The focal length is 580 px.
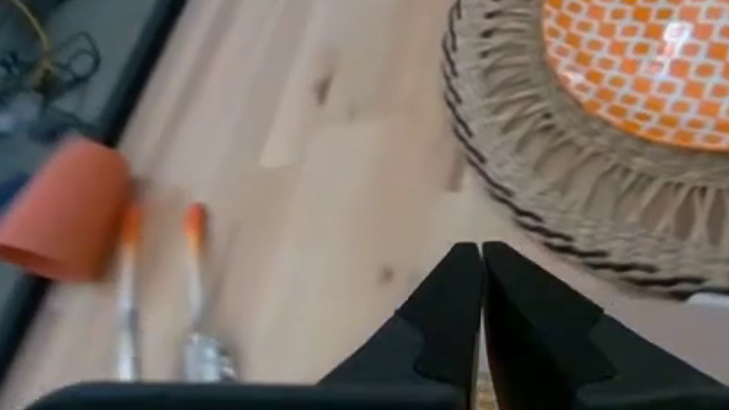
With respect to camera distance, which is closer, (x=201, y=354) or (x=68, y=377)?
(x=201, y=354)

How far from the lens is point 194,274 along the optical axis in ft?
1.48

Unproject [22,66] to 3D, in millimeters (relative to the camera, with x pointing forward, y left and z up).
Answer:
(2649, 1497, 613)

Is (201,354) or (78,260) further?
(78,260)

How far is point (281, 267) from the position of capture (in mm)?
415

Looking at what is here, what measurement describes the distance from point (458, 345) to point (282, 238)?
1.193ft

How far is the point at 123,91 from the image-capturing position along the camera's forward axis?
582 mm

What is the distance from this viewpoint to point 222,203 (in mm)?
470

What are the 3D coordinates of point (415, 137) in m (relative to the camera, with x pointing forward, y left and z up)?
(0.403, -0.037, 0.048)

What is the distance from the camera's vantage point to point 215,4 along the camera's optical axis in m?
0.60

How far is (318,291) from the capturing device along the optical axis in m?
0.39

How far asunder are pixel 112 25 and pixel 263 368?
2449 mm

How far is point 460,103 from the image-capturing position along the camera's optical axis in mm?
393

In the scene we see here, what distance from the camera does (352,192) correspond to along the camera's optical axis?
16.15 inches

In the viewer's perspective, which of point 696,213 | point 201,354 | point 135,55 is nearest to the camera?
point 696,213

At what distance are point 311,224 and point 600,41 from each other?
0.23 metres

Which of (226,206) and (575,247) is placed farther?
(226,206)

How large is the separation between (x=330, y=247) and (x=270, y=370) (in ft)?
0.28

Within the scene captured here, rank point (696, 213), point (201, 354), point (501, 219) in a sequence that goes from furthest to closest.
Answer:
1. point (201, 354)
2. point (501, 219)
3. point (696, 213)

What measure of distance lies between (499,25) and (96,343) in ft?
1.28

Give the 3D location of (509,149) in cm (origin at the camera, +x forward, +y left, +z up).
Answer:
(35.5, -9.2, 3.5)

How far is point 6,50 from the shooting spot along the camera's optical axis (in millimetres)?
2715

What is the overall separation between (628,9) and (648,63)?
0.04m
